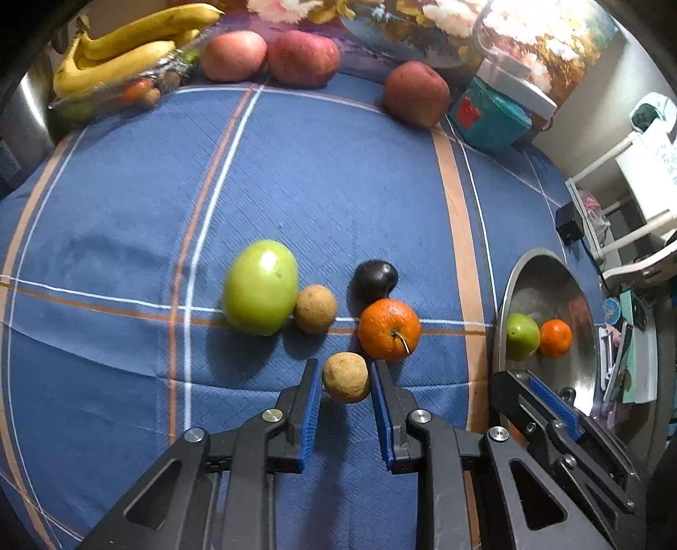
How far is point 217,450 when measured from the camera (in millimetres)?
64

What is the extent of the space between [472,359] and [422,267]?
82mm

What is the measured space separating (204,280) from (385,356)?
114 mm

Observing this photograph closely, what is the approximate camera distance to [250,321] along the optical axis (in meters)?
0.116

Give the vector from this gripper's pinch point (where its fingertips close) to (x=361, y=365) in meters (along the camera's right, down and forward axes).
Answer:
(0.009, -0.003, -0.011)

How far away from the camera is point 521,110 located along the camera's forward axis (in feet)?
0.664

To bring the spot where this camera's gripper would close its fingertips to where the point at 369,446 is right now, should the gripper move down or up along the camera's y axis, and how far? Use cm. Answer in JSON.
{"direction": "down", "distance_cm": 5.7}

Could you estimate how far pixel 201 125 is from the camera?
164 mm

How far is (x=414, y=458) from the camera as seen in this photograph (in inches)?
2.55

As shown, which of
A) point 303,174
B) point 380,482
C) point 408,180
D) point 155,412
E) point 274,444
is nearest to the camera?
point 274,444

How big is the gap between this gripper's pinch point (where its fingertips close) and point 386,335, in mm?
29

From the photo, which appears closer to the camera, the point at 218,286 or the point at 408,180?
the point at 218,286

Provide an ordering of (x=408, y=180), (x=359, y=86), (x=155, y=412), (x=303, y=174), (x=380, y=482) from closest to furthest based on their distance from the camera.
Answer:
(x=155, y=412) → (x=380, y=482) → (x=303, y=174) → (x=408, y=180) → (x=359, y=86)

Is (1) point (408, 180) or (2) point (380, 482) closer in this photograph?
(2) point (380, 482)

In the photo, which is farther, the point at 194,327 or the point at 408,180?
the point at 408,180

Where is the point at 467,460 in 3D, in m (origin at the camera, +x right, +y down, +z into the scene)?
(0.040, 0.052, 0.064)

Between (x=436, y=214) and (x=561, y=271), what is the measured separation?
17.4cm

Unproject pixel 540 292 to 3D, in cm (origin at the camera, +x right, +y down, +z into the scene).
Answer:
(22.0, -0.6, 22.9)

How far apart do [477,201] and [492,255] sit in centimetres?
6.2

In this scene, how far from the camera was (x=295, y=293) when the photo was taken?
0.130 meters

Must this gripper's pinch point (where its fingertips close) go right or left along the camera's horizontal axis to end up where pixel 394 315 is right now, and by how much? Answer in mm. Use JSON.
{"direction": "right", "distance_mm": 28}

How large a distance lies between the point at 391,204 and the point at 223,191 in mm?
127

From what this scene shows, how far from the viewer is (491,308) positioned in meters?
0.199

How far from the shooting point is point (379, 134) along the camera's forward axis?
21.3 centimetres

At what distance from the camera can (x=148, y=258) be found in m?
0.131

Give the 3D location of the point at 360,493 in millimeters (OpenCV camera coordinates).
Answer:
(12, 125, 131)

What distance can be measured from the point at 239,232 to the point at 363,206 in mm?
91
